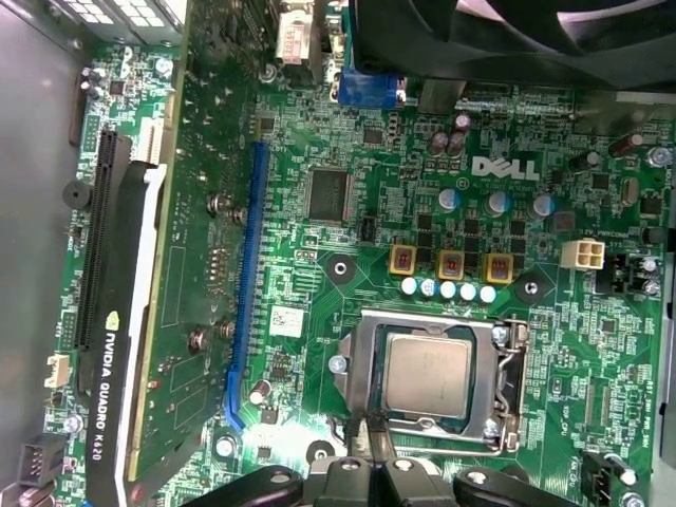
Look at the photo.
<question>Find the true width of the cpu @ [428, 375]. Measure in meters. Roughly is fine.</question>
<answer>The cpu @ [428, 375]: about 0.03m.</answer>
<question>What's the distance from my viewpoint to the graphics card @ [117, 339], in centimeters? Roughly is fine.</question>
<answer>Somewhere near 10cm.</answer>
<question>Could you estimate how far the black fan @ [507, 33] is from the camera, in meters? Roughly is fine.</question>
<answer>Approximately 0.11m.</answer>
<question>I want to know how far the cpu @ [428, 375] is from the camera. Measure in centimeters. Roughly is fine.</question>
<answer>The camera is 16cm from the cpu @ [428, 375].</answer>
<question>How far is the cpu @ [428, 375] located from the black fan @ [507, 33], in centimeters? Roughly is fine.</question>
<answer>Roughly 12cm in a straight line.</answer>
